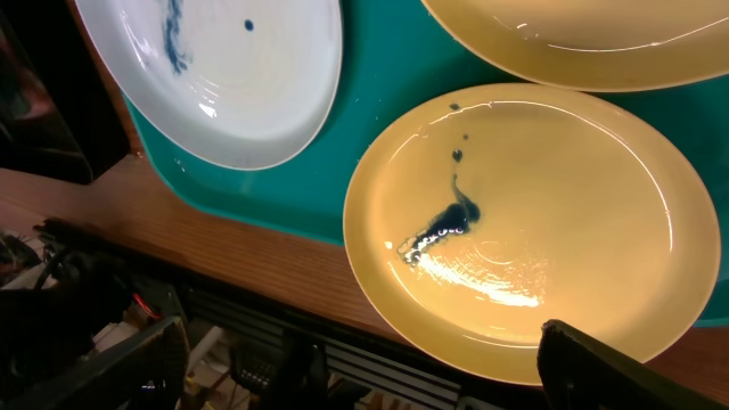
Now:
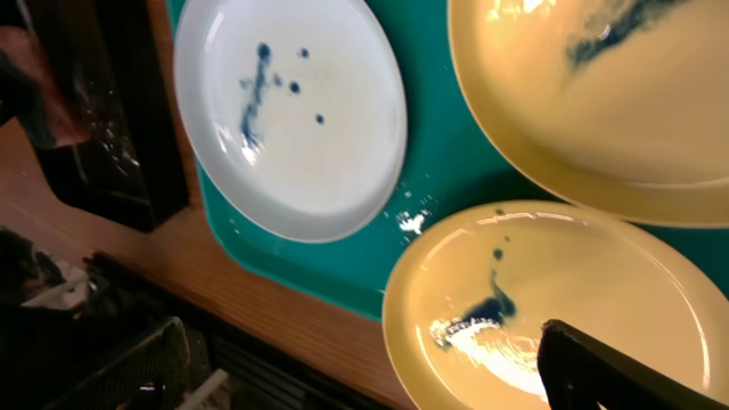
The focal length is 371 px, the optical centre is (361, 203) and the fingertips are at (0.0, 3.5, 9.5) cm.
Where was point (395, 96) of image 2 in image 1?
out of view
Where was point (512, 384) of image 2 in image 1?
[485, 292]
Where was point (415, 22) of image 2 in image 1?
out of view
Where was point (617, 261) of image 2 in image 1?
[582, 146]
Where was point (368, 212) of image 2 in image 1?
[315, 127]
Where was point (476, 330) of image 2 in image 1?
[443, 241]
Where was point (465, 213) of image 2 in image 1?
[416, 112]
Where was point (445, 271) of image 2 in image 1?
[403, 182]
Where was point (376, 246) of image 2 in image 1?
[330, 166]
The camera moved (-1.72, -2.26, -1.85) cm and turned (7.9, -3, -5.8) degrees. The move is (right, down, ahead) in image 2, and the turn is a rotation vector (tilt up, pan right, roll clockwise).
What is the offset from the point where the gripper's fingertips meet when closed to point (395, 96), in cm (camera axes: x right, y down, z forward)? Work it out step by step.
Same point in image 1: out of view, so can't triangulate
Depth ≈ 21.5 cm
Right of the camera = (x − centre x) × depth / focal length = (395 − 361) × 21.5 / 371 = 2.0 cm
Down from the camera = (y − centre y) × depth / focal length = (96 − 203) × 21.5 / 371 = -6.2 cm
From the fingertips = (right, down, depth) − fingertips = (2.0, -6.2, 21.5) − (0.0, 3.5, 9.5) = (2.0, -9.7, 12.0) cm
Between the fingers? no
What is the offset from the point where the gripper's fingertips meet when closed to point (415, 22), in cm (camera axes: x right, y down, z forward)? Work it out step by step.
Same point in image 1: out of view, so can't triangulate
Depth ≈ 19.9 cm
Right of the camera = (x − centre x) × depth / focal length = (415 − 361) × 19.9 / 371 = 2.9 cm
Down from the camera = (y − centre y) × depth / focal length = (22 − 203) × 19.9 / 371 = -9.7 cm
From the fingertips = (right, down, depth) − fingertips = (2.9, -9.7, 19.9) − (0.0, 3.5, 9.5) = (2.9, -13.2, 10.4) cm
Between the fingers? no
